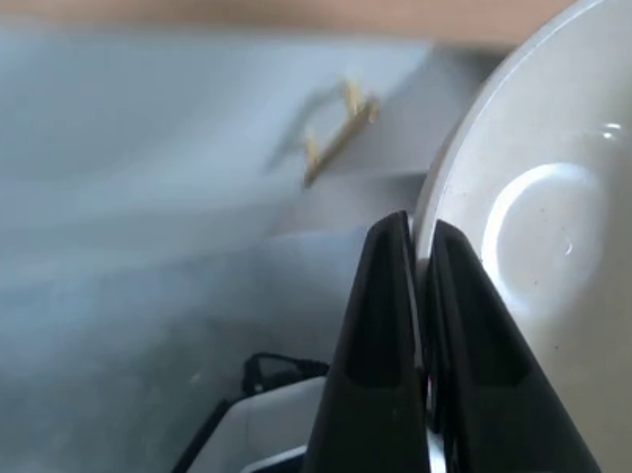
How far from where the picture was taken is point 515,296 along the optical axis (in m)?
0.16

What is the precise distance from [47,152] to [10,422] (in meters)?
0.58

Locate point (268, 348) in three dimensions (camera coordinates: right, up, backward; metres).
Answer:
(-0.083, -0.204, -0.934)

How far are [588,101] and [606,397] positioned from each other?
0.09 metres

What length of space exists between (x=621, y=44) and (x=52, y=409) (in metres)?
0.88

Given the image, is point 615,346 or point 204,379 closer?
point 615,346

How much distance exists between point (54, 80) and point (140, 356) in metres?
0.65

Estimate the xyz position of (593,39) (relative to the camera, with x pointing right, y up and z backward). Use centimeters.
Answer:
(7.0, 5.0, -12.3)

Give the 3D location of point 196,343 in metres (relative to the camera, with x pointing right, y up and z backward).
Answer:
(-0.200, -0.184, -0.890)

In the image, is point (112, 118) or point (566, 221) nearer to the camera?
point (566, 221)

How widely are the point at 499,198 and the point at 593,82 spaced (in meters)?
0.04

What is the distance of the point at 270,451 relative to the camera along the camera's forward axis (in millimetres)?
622

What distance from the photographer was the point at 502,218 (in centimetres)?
15.6

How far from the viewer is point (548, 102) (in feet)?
0.45

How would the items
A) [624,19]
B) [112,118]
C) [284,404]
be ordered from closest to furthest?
[624,19], [112,118], [284,404]

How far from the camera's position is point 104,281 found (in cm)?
86.4

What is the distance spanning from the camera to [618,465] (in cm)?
13.6

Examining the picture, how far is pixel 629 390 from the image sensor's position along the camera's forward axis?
0.493ft

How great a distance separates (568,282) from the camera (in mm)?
160

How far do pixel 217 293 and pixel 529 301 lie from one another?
79.9cm

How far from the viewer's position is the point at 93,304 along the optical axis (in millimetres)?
845

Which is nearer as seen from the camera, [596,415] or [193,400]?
[596,415]

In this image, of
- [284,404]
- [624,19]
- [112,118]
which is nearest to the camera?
[624,19]
